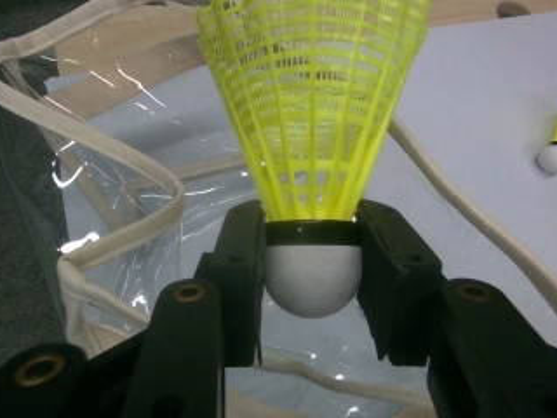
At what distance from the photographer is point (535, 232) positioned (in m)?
0.36

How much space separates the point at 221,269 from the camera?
75 mm

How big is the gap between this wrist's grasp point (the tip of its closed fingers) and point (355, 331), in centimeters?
21.9

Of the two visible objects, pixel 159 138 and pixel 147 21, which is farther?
pixel 159 138

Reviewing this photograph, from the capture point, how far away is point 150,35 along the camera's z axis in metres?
0.26

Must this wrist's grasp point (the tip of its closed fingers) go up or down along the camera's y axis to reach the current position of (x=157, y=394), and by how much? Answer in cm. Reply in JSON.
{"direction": "down", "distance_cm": 1.7}

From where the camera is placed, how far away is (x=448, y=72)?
40.8cm

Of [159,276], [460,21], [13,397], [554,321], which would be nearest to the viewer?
[13,397]

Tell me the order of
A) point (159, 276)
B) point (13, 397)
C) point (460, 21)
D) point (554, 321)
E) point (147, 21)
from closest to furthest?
point (13, 397)
point (147, 21)
point (159, 276)
point (554, 321)
point (460, 21)

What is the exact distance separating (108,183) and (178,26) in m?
0.13

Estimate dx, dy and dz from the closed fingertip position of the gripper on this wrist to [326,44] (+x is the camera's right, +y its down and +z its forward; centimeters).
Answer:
(0.1, -3.8, -4.4)

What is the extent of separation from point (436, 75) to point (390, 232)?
37.8 cm

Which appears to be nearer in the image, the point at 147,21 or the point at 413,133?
the point at 147,21

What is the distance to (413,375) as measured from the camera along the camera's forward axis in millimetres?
296

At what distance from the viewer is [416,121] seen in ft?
1.25

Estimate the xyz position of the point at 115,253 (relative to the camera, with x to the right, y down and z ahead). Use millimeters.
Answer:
(-67, 18, 154)

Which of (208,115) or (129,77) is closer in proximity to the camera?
(129,77)

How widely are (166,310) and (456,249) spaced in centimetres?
33.0

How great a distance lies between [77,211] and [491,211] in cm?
37.1

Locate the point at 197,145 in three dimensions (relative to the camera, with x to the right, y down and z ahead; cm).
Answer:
(-7.2, -5.7, 33.6)

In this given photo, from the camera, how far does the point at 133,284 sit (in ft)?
0.97

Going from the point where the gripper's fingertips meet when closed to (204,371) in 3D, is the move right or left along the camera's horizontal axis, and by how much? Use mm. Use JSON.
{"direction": "left", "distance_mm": 19}

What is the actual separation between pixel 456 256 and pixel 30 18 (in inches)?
54.87

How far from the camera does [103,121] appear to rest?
330mm

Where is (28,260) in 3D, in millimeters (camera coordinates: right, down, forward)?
(-618, 127, 920)

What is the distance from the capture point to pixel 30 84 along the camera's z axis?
225mm
